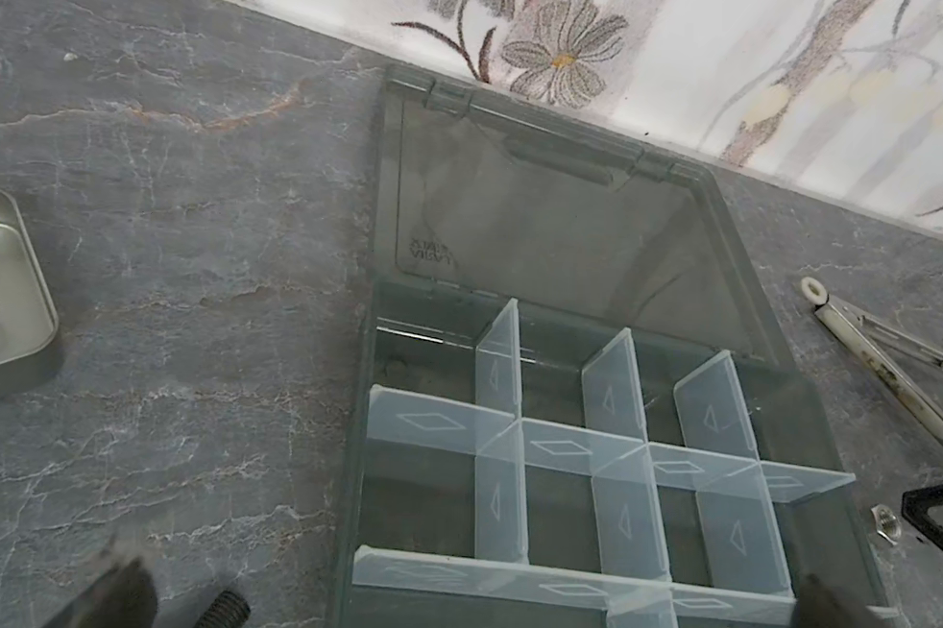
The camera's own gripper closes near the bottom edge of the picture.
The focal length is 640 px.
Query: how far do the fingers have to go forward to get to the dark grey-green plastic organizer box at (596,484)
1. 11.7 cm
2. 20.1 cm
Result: 2
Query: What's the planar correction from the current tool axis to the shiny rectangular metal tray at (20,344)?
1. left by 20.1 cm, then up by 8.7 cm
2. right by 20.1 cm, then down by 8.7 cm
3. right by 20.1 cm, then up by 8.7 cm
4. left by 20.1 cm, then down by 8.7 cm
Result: 4
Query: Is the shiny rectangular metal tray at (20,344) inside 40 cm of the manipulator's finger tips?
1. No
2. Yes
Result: 2
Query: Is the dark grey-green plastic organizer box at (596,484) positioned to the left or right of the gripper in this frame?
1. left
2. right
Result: 2
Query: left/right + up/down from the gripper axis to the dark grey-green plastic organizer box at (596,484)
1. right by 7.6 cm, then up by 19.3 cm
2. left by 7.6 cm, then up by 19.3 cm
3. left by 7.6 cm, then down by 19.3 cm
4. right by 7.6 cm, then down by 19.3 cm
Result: 4
